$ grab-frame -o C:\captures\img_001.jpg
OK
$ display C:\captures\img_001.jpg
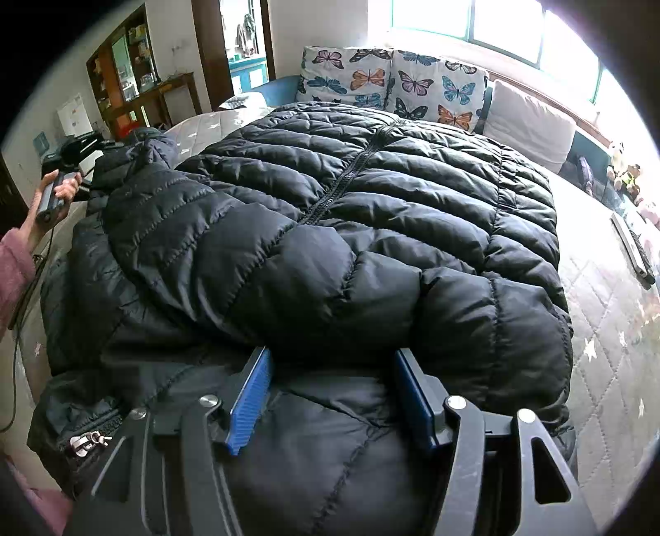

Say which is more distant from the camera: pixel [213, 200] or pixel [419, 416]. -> The more distant is pixel [213, 200].
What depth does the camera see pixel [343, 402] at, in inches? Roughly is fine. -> It's 4 in away.
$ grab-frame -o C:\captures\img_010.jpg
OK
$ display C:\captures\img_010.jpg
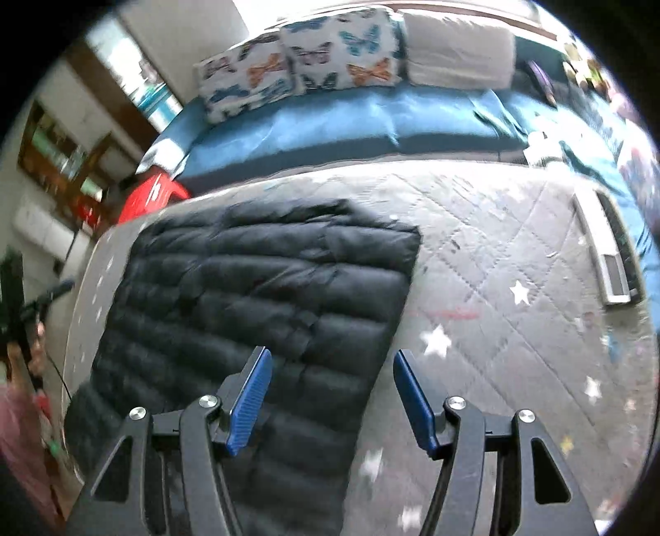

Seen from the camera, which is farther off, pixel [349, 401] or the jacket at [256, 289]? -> The jacket at [256, 289] is deeper.
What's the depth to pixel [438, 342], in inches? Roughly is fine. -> Its depth is about 7 in.
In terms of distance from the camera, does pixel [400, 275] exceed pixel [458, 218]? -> No.
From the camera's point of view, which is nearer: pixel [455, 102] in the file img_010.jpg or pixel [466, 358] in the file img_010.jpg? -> Should be pixel [466, 358] in the file img_010.jpg.
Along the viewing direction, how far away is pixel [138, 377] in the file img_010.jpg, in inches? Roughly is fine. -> Roughly 8 in from the viewpoint.
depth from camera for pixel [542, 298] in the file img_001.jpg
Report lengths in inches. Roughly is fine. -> It's about 4 in away.
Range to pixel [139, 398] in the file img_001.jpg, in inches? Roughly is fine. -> Pixel [139, 398] in the file img_001.jpg sits about 4 in away.
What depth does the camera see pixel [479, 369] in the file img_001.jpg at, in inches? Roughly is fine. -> Depth: 4 in.
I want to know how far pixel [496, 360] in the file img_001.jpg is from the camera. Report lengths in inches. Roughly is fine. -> 4 in or so.
